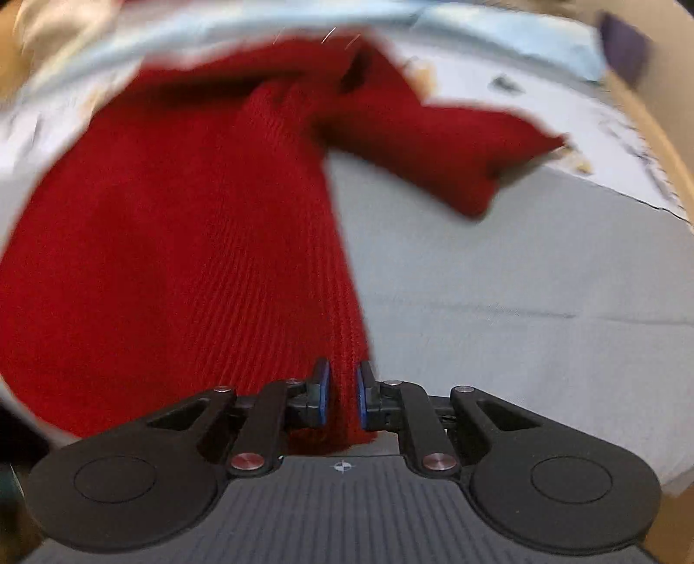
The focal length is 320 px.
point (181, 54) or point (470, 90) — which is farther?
point (181, 54)

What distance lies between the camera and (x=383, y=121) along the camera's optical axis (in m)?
0.270

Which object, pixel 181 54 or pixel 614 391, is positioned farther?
pixel 181 54

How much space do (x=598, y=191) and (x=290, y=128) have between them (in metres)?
0.389

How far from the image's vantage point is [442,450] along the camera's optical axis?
0.060m

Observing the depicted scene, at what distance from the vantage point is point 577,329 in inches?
9.06

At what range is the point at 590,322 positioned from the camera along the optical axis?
0.233m

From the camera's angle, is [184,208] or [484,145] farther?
[484,145]

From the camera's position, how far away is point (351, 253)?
0.858 feet

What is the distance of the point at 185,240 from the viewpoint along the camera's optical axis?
21.7cm

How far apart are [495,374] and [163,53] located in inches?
32.99

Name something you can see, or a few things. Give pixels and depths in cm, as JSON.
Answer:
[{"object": "grey-white table cover", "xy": [520, 303], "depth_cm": 24.1}, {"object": "red knitted garment", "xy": [194, 226], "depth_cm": 22.2}, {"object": "pale blue cloth", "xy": [499, 34], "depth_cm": 50.3}]

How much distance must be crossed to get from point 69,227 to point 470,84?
0.563 meters

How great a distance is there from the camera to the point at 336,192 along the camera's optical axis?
291mm

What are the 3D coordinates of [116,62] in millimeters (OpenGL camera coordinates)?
(-575, 579, -510)

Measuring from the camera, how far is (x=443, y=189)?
27.8cm

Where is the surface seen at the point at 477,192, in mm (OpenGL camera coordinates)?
(122, 90, -270)

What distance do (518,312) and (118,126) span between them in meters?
0.460
